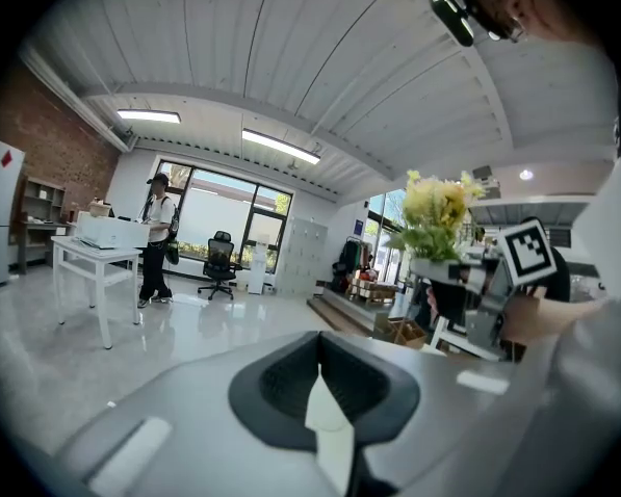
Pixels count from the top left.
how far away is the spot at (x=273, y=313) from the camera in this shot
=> 2400mm.
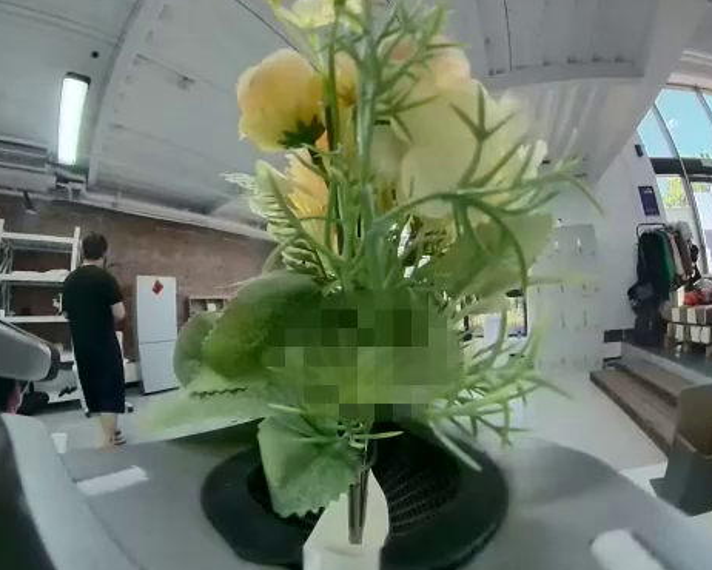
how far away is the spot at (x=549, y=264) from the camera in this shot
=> 2281mm.
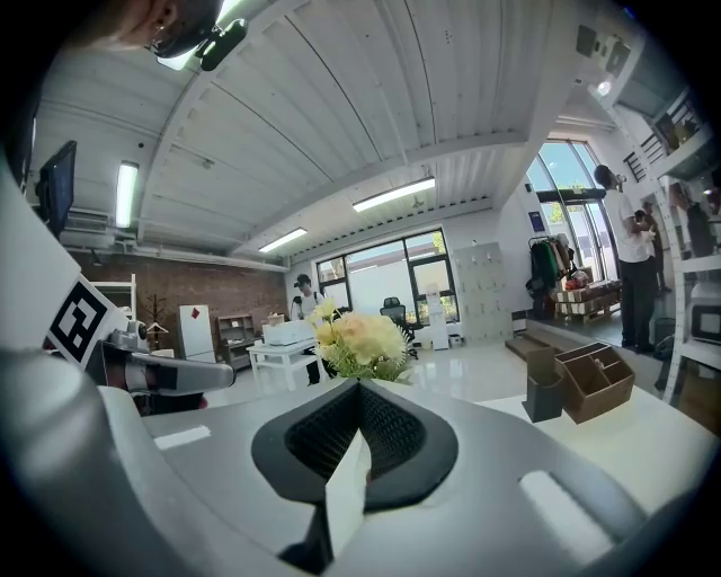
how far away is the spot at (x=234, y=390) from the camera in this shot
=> 2194mm.
